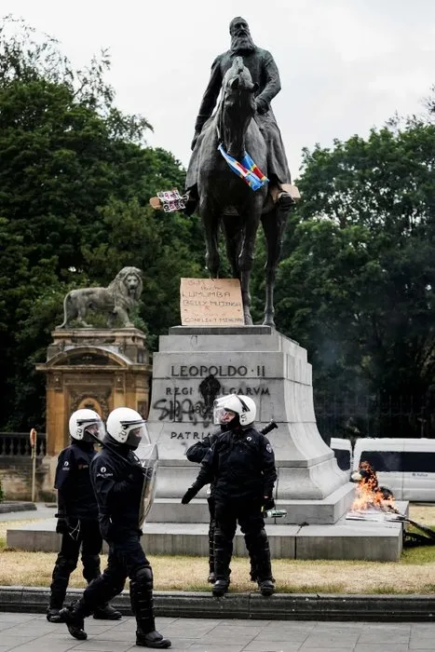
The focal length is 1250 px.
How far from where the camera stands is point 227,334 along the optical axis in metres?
15.5

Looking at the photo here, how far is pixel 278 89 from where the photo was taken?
1631 cm

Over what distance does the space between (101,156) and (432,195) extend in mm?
13403

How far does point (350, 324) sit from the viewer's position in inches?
1745

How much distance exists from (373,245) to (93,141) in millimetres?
12165

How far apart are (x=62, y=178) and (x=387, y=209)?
1196 cm

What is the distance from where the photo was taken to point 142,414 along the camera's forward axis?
1503 inches

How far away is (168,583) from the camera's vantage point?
11648 mm

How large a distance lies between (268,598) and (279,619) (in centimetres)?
24

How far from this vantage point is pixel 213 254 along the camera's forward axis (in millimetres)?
16344

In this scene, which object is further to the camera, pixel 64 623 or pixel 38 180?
pixel 38 180

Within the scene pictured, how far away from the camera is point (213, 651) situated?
371 inches

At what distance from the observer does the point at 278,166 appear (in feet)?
53.4

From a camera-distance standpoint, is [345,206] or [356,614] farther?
[345,206]

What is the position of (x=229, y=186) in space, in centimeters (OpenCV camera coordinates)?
(15, -173, 1553)

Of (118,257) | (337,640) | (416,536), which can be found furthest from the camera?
(118,257)

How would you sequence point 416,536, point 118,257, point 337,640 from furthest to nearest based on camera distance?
point 118,257 > point 416,536 > point 337,640

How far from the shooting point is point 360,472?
19094 mm

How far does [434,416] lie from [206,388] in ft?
90.6

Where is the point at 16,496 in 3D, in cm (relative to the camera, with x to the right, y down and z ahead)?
(-612, 520, 3806)

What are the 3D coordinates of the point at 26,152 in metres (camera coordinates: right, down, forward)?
(-7.00, -6.37, 45.88)

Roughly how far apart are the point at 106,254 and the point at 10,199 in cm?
445

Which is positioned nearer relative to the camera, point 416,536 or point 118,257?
point 416,536
